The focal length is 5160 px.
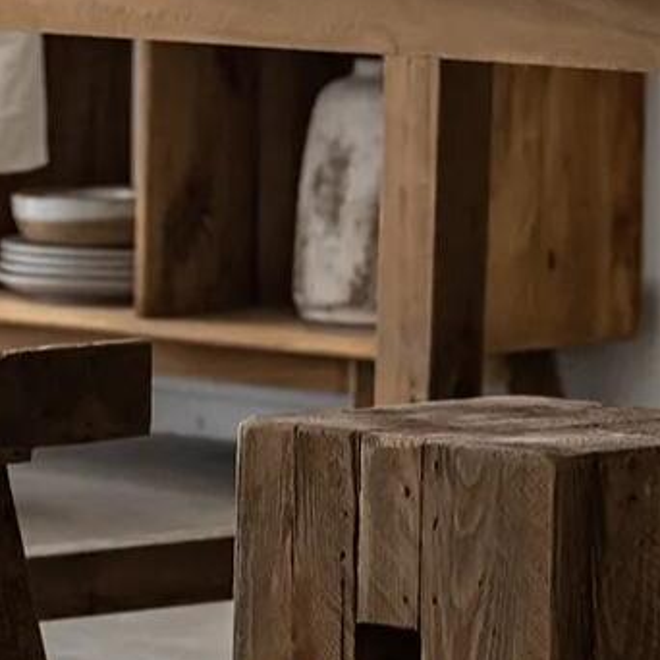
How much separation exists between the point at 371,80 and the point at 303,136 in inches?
20.8

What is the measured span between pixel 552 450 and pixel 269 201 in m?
3.85

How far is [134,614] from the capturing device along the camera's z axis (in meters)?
5.57

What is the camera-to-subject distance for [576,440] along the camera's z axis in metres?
3.17

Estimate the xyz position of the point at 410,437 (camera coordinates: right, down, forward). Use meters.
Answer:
(0.05, 0.07, 3.17)

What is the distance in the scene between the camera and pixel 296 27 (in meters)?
3.71

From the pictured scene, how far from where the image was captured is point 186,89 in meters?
6.68

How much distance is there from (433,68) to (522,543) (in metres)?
2.00

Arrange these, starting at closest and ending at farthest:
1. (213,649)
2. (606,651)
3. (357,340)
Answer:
1. (606,651)
2. (213,649)
3. (357,340)

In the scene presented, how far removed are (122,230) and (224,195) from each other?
0.15 m

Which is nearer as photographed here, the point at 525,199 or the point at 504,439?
the point at 504,439

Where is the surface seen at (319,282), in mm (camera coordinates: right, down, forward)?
(-14, -60, 6578)

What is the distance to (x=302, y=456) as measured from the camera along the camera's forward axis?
10.5 ft

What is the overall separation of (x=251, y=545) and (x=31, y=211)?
368 centimetres

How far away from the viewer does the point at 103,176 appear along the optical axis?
24.3 ft

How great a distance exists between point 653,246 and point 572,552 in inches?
149

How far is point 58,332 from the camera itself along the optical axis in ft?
22.4

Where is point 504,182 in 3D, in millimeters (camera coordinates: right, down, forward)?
(220, -186, 6507)

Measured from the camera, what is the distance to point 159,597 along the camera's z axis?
15.6ft

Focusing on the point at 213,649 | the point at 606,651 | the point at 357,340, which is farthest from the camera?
the point at 357,340

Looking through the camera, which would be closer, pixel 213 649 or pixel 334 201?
pixel 213 649

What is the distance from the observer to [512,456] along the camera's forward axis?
3090mm

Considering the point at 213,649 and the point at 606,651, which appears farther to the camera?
the point at 213,649
